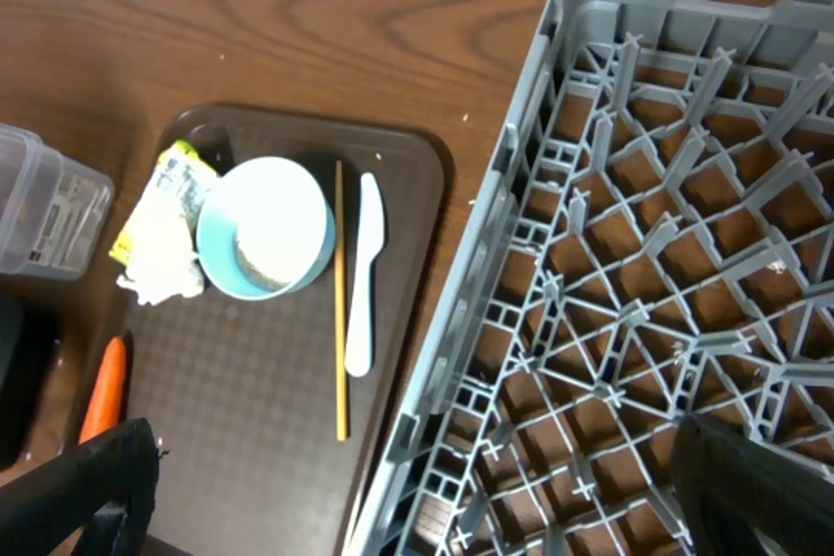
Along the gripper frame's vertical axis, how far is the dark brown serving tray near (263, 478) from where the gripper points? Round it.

down: 26 cm

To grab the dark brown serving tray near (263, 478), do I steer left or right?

left

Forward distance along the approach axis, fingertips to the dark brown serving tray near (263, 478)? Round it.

24 cm

